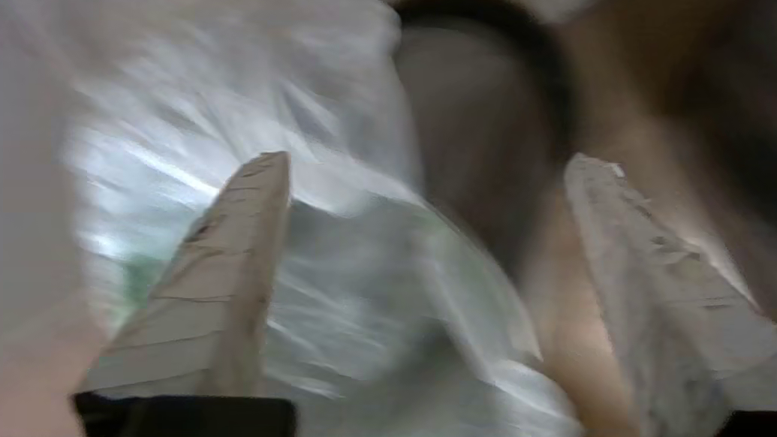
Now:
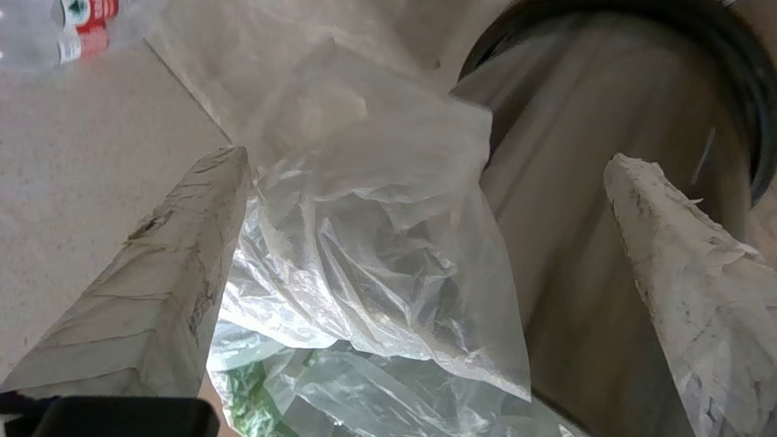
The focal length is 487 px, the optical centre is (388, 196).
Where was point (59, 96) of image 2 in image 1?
out of view
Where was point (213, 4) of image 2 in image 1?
out of view
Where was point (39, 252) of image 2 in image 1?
out of view
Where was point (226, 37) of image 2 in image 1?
[106, 13]
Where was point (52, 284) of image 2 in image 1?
out of view
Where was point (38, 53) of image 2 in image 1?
out of view
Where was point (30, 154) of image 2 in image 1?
out of view
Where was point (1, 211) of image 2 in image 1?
out of view
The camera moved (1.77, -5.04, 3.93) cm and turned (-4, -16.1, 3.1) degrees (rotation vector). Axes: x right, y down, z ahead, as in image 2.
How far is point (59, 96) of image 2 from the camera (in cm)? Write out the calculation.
Same point in image 1: out of view, so can't triangulate
Estimated depth: about 56.0 cm
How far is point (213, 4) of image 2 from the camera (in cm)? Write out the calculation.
Same point in image 1: out of view, so can't triangulate
Estimated depth: about 55.0 cm
